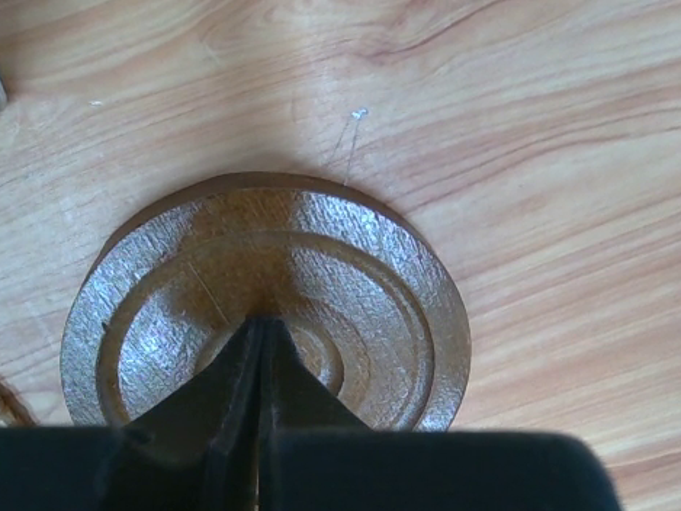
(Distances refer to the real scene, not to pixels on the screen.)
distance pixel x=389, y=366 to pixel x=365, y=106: 7.0 centimeters.
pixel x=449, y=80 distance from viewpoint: 13.4 centimeters.
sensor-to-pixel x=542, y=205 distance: 15.2 centimeters.
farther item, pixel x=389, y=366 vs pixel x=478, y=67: Pixel x=389, y=366.
